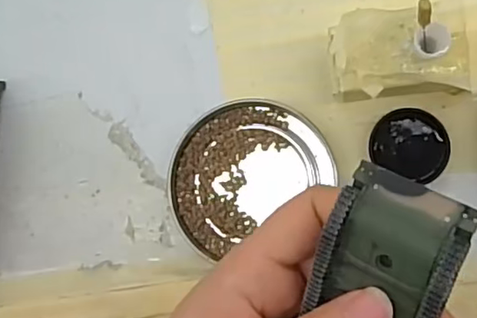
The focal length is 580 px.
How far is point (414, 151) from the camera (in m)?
0.264
